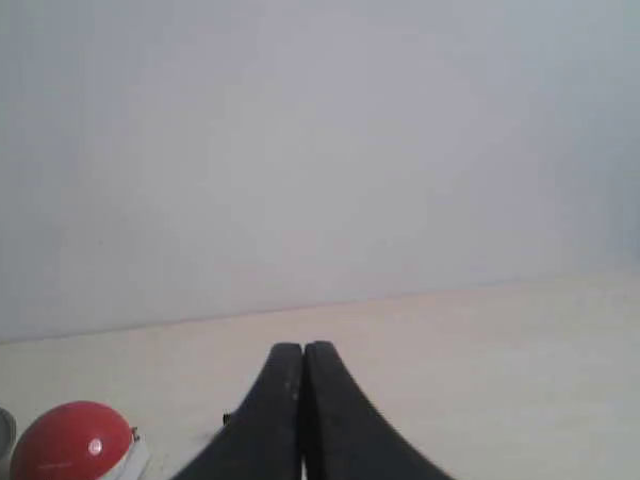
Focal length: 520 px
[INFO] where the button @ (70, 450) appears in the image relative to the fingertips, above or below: Below
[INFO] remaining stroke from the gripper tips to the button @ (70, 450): 216 millimeters
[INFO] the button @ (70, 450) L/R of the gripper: Left
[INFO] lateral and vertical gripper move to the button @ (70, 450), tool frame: 168 millimeters left and 215 millimeters down
